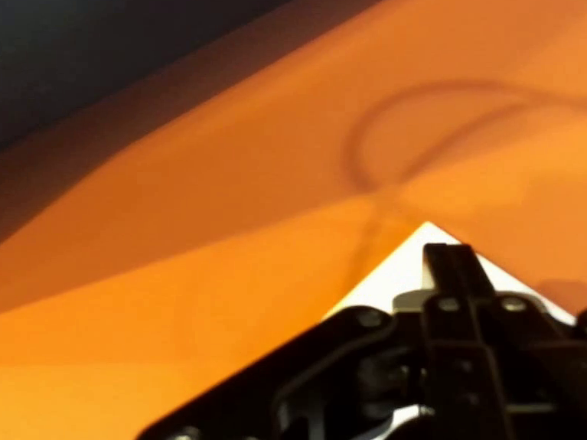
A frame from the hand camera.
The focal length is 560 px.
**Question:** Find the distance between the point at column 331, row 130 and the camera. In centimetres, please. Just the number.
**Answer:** 28.4

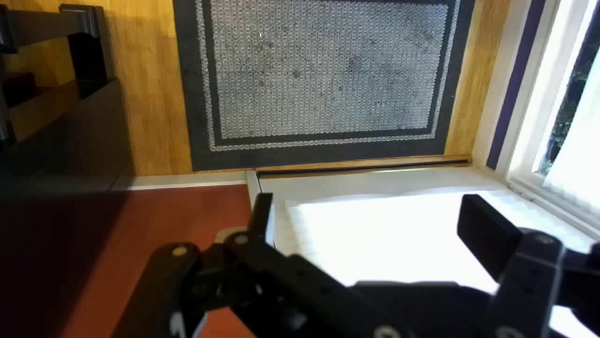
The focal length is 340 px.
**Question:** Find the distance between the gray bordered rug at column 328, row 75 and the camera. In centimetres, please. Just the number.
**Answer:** 138.4

